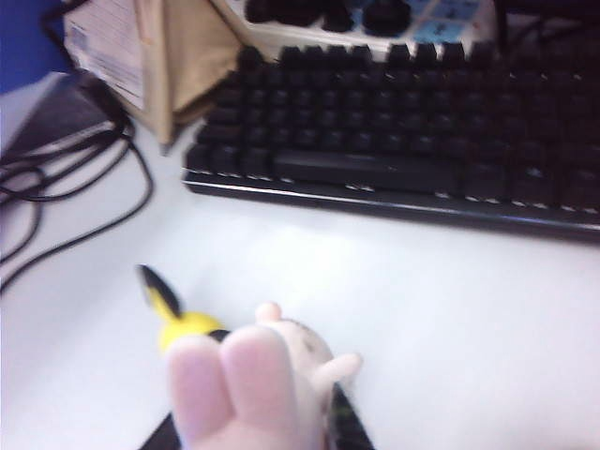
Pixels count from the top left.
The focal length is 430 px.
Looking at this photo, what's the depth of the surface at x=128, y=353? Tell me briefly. Depth: 24.5 centimetres.
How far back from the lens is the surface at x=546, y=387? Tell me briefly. Looks like 19.8 centimetres.
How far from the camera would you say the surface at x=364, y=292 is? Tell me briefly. Roughly 24.4 centimetres.
